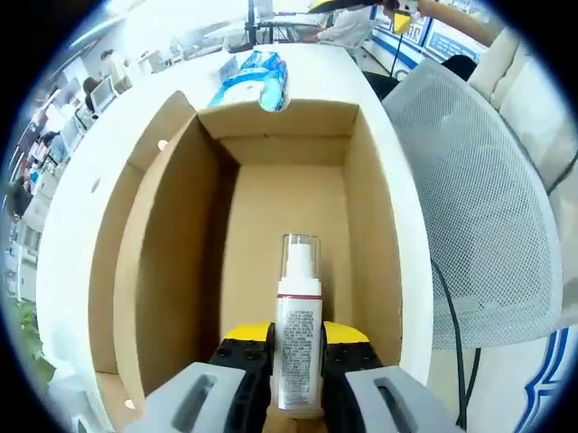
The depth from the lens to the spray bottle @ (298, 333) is 96 mm.
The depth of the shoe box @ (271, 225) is 192 mm.
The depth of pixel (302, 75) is 316 mm.
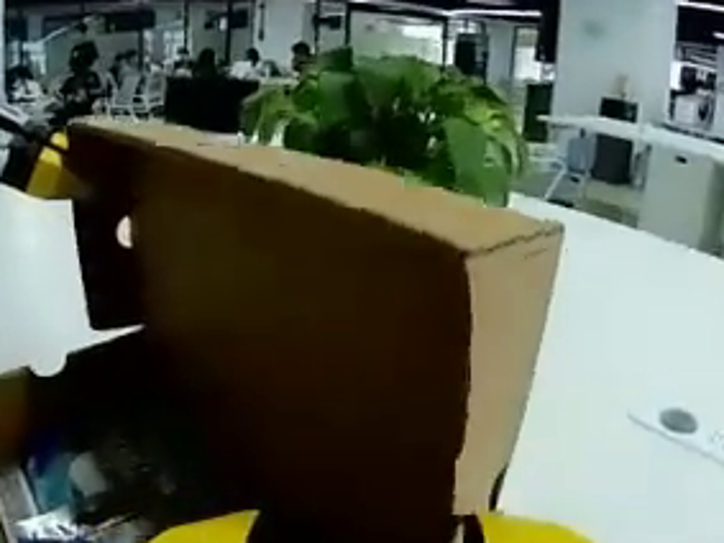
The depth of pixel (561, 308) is 635 mm.
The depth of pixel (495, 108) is 658 mm.
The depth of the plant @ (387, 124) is 620 mm.
